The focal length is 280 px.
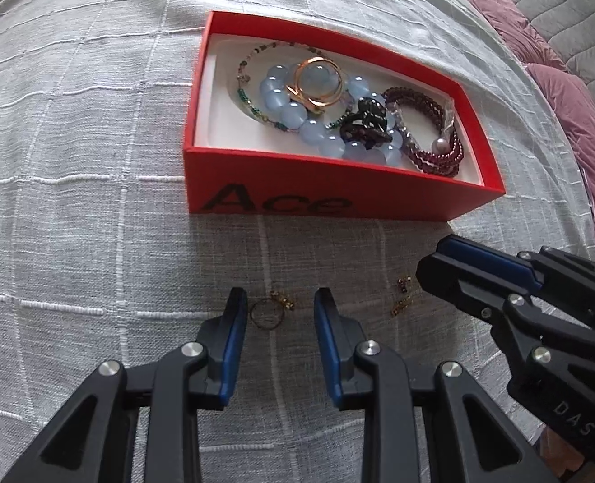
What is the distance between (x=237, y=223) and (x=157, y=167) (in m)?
0.054

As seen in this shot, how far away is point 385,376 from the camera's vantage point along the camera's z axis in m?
0.068

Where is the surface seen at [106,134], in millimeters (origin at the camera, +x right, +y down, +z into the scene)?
(-109, -61, 123)

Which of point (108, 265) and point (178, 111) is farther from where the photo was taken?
point (178, 111)

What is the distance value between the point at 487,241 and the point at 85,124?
304 millimetres

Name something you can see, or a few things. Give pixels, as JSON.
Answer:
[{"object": "thin gold ring", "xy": [267, 315]}]

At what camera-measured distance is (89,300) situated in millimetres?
102

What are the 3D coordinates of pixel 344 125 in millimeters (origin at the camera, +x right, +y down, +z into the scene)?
(22, -53, 118)

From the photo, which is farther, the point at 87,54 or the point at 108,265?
the point at 87,54

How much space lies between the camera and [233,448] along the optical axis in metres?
0.106

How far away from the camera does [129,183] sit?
122mm

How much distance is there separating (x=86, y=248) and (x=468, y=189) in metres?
0.196

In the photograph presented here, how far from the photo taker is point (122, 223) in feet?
0.383

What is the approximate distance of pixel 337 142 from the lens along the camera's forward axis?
11.5 centimetres

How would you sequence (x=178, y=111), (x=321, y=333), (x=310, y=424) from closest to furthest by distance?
(x=321, y=333)
(x=310, y=424)
(x=178, y=111)

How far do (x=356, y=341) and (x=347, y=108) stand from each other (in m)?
0.103

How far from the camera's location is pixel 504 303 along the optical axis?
79 mm

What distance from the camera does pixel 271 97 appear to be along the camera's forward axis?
11.1cm
